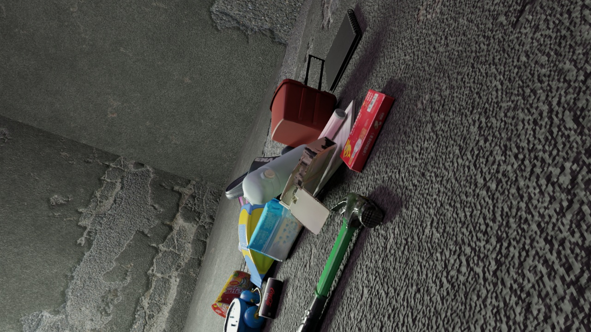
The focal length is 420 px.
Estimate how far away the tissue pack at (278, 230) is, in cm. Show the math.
Edge pixels: (278, 200), (255, 251)
True size ~ 12.5 cm
Size in pixels = sqrt((278 - 255)**2 + (251 - 200)**2) = 56 px
Depth = focal length * true size / size in pixels = 420 * 12.5 / 56 = 93.8 cm
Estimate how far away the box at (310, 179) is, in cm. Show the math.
Edge pixels: (335, 143), (297, 220)
True size ~ 16.0 cm
Size in pixels = sqrt((335 - 297)**2 + (220 - 143)**2) = 86 px
Depth = focal length * true size / size in pixels = 420 * 16.0 / 86 = 78.1 cm
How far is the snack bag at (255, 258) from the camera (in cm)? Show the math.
Edge pixels: (245, 203), (260, 287)
True size ~ 21.9 cm
Size in pixels = sqrt((260 - 245)**2 + (287 - 203)**2) = 85 px
Depth = focal length * true size / size in pixels = 420 * 21.9 / 85 = 108.2 cm
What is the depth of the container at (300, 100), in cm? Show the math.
Edge pixels: (324, 60), (282, 143)
True size ~ 22.3 cm
Size in pixels = sqrt((324 - 282)**2 + (143 - 60)**2) = 93 px
Depth = focal length * true size / size in pixels = 420 * 22.3 / 93 = 100.7 cm
